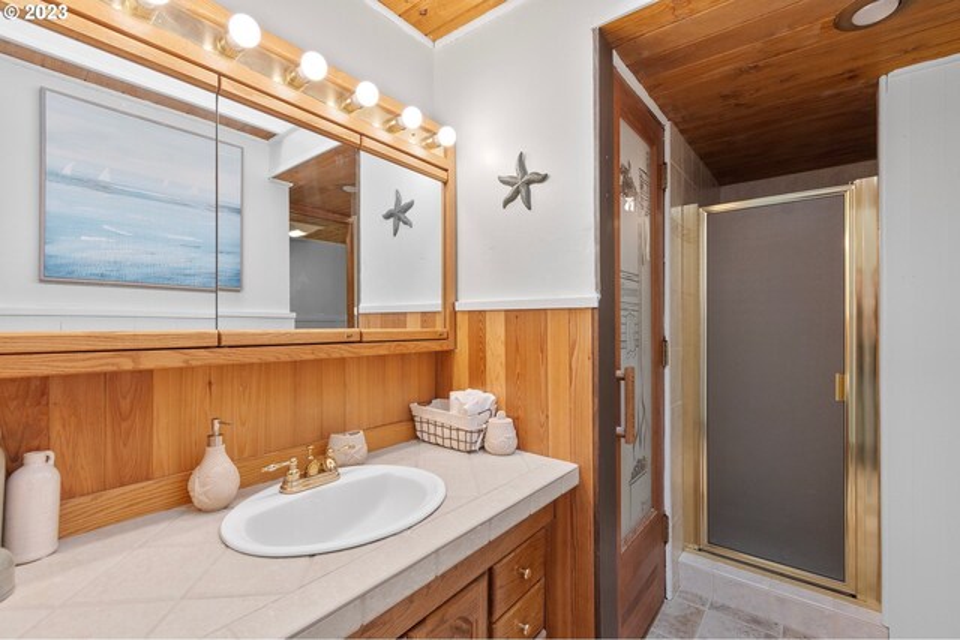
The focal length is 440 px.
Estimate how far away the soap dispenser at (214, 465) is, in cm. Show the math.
Endpoints: (224, 423), (191, 504)
Real size ≈ 20.0 cm
Size in pixels = √((224 − 191)² + (504 − 423)²) = 87 px
Distance = focal length × real size / size in pixels = 440 × 20.0 / 87 = 101.1 cm
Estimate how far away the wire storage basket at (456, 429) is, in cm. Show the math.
Endpoints: (409, 408), (486, 428)
Real size ≈ 26.9 cm
Size in pixels = √((486 − 409)² + (428 − 408)²) = 80 px
Distance = focal length × real size / size in pixels = 440 × 26.9 / 80 = 147.9 cm
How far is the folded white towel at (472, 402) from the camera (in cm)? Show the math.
Endpoints: (449, 405), (496, 398)
Real size ≈ 16.1 cm
Size in pixels = √((496 − 449)² + (405 − 398)²) = 48 px
Distance = focal length × real size / size in pixels = 440 × 16.1 / 48 = 147.6 cm
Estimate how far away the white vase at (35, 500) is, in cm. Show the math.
Endpoints: (34, 450), (28, 563)
Real size ≈ 20.5 cm
Size in pixels = √((34 − 28)² + (563 − 450)²) = 113 px
Distance = focal length × real size / size in pixels = 440 × 20.5 / 113 = 79.8 cm
